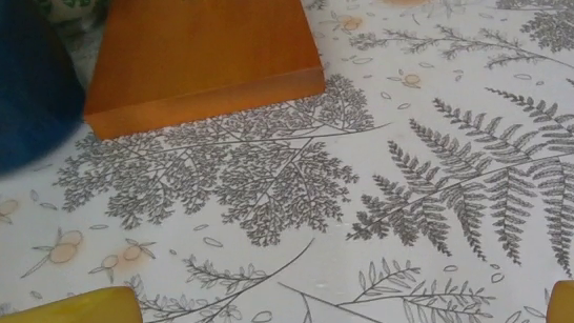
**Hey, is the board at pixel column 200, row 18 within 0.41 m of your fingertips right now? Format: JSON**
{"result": true}

